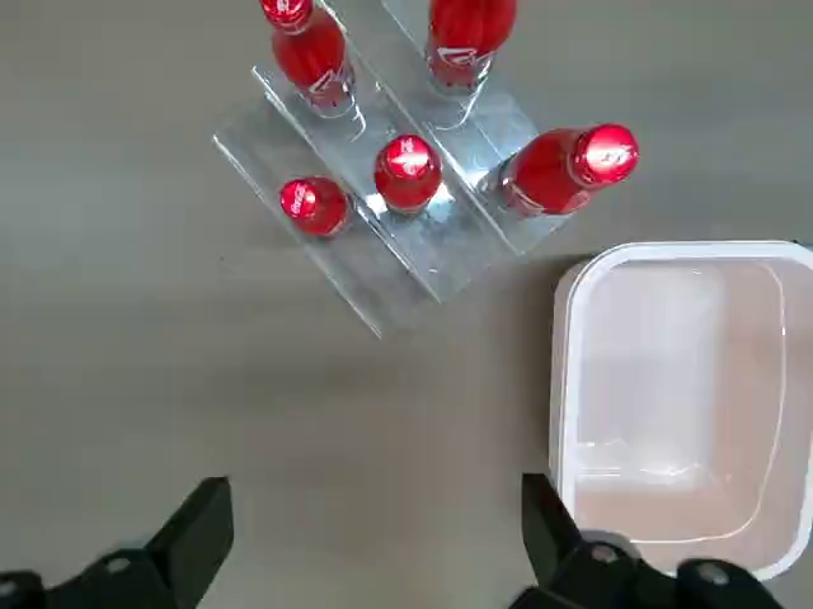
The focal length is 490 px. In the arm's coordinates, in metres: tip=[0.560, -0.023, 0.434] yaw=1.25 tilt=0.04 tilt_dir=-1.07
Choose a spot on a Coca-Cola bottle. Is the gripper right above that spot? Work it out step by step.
Coca-Cola bottle: at (565, 165)
Going straight down, the gripper lands at: (411, 302)
Gap right in the image ≈ 0.085 m
Gap up in the image ≈ 0.112 m
Image right, in the arm's axes = (cos(yaw), sin(yaw)) = (cos(1.25), sin(1.25)) = (0.315, 0.949)
Image up, in the arm's axes = (-sin(yaw), cos(yaw)) = (-0.949, 0.315)
Move = gap right * image right + gap up * image up = 0.085 * (0.315, 0.949) + 0.112 * (-0.949, 0.315) = (-0.080, 0.116) m
Target = tip + move = (0.560, -0.023) + (-0.080, 0.116) = (0.480, 0.093) m
Length of the move = sqrt((-0.080)^2 + 0.116^2) = 0.141 m
Lined up (within 0.02 m)? 0.141 >= 0.02, so no
